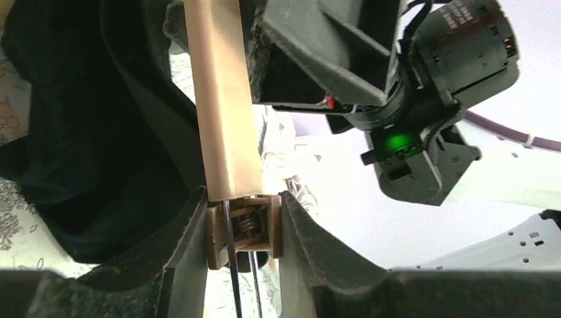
**What's the z-distance of pixel 82,126 from the camera, in meters? A rough figure will do.**
About 0.21 m.

**Can you estimate how far pixel 337,208 is from pixel 82,126, in meters? A rough figure will do.**
About 0.69 m.

**What distance is pixel 86,14 from the camera at, in meters? A rough figure will do.**
About 0.20 m.

**Which of pixel 337,208 and pixel 273,153 is the camera farther from?**
Pixel 337,208.

**Who's closer to the camera, pixel 449,235 or pixel 247,236?**
Pixel 247,236.

**Estimate the camera's range to pixel 500,16. Measure in meters. A rough figure will do.**
About 0.25 m.

